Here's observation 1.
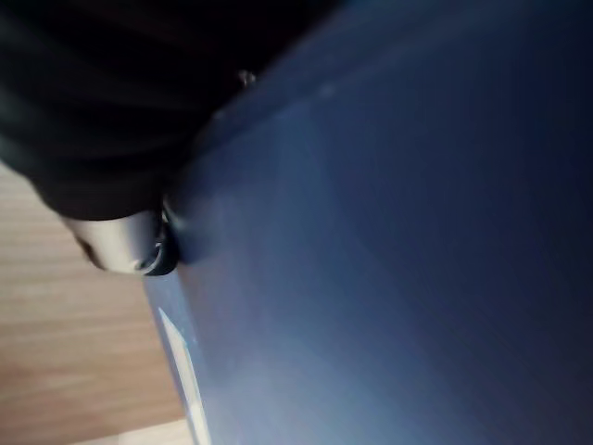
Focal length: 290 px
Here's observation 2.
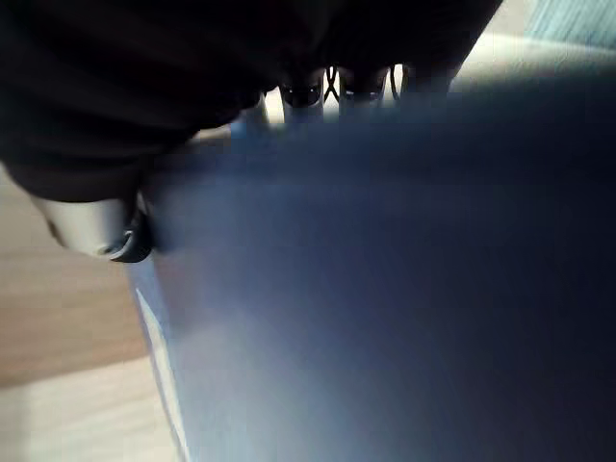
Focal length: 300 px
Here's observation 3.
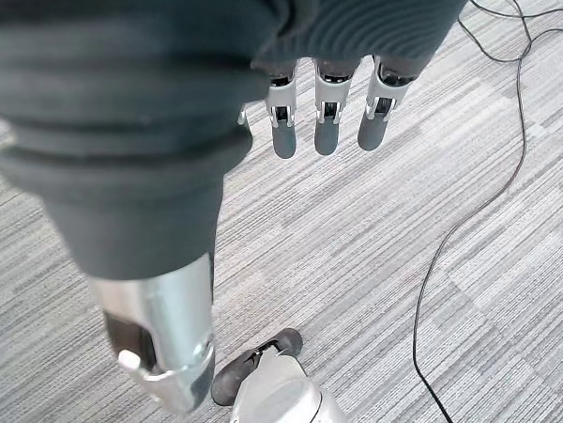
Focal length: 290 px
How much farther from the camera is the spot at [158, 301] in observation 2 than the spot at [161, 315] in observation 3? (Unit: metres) 0.040 metres.
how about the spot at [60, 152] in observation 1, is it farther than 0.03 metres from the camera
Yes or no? Yes.
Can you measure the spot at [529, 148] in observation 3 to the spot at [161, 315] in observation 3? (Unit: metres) Approx. 0.893 metres.
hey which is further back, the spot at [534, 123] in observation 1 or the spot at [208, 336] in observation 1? The spot at [208, 336] in observation 1.
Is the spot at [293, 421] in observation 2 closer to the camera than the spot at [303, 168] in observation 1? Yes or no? No.
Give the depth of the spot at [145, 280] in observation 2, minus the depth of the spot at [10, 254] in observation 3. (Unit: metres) -0.457 metres.
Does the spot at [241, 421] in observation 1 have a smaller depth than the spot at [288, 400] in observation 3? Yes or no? Yes.
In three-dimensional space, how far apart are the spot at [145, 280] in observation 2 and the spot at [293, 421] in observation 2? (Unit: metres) Approx. 0.072 metres.
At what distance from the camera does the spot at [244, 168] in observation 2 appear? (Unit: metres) Approx. 0.067 metres.
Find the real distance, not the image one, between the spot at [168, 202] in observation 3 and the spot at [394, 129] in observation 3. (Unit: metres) Approx. 0.749 metres.
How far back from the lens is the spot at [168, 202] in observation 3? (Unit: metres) Approx. 0.062 metres.
